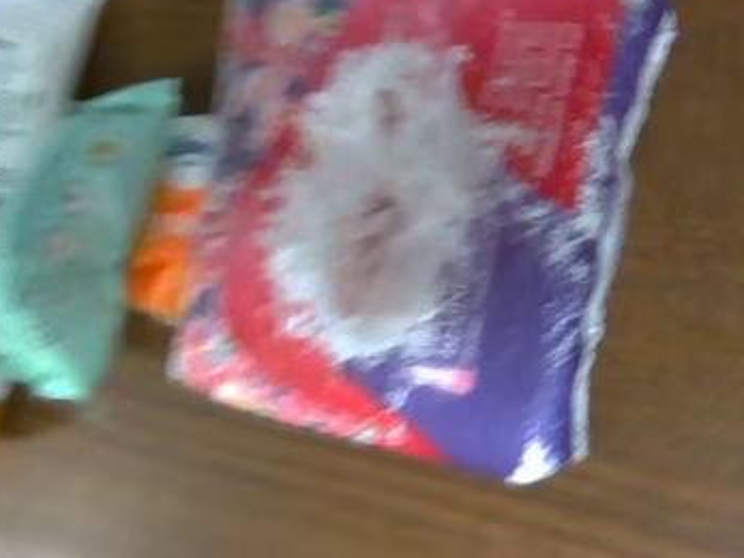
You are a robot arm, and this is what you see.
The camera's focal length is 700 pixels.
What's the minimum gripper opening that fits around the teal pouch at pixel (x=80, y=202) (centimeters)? 4.5 centimeters
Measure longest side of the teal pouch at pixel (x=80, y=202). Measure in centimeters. 11.4 centimeters
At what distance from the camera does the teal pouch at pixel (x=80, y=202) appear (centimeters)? 24.9 centimeters
